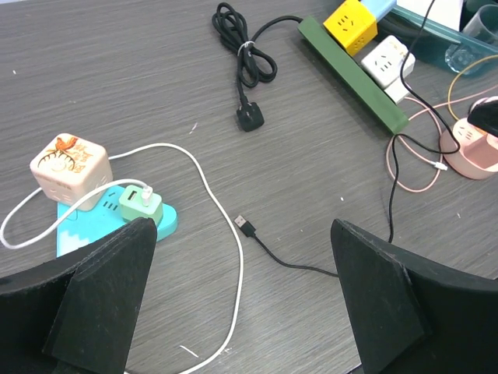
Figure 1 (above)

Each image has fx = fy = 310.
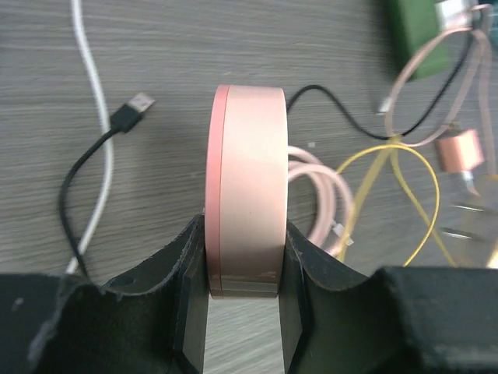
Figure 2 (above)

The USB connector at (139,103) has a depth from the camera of 200 mm.
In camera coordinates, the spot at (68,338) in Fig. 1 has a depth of 77 mm.
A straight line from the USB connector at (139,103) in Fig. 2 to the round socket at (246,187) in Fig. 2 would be 133 mm long.
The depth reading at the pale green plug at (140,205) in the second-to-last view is 313 mm.
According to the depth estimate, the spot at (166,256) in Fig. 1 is 375 mm from the camera.
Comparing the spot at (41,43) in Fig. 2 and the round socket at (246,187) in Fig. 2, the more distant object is the spot at (41,43) in Fig. 2.
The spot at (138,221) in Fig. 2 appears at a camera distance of 203 mm.
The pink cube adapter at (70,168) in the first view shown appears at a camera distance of 305 mm.
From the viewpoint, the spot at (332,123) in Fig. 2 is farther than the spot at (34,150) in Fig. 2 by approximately 110 mm.
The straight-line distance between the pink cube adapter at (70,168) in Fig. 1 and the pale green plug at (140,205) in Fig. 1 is 79 mm.
